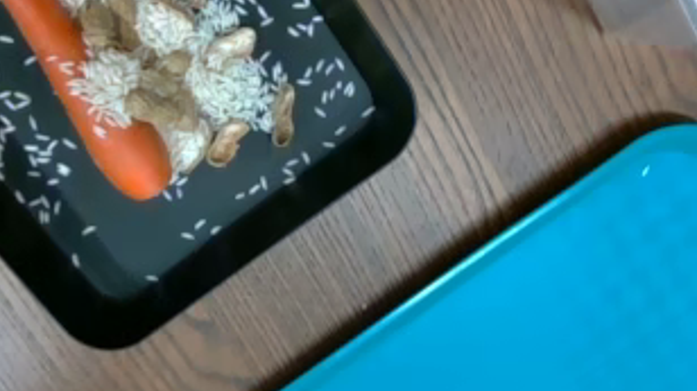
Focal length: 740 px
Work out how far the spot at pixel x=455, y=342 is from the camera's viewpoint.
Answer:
395 mm
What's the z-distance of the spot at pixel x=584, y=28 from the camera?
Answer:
372 mm
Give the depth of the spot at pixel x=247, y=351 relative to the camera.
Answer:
377 mm
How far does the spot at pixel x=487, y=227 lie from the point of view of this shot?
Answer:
386 mm
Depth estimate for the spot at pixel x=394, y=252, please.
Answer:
380 mm
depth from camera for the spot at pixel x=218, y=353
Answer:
375 mm
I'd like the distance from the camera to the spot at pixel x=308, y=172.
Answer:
358 mm
